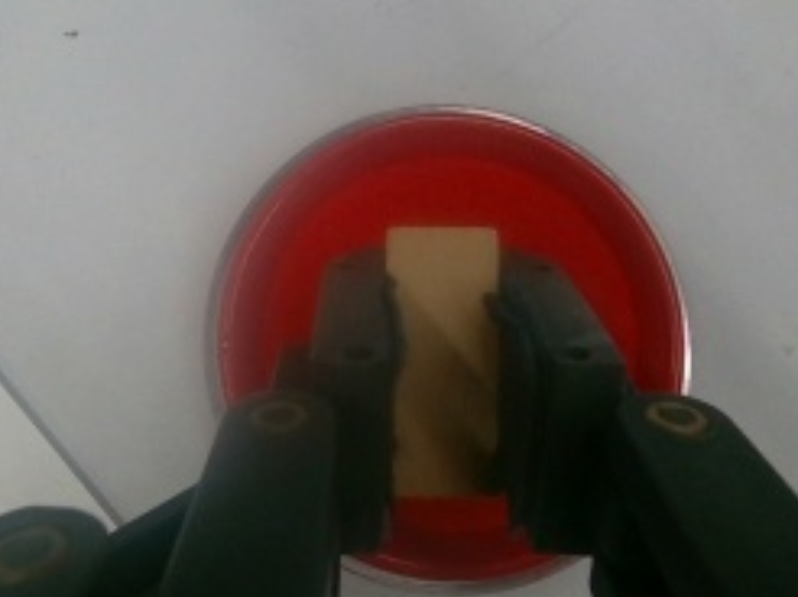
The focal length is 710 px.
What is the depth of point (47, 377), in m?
0.12
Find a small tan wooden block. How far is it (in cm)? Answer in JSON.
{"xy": [439, 257], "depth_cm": 9.3}
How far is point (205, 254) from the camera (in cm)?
12.9
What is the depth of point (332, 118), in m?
0.13
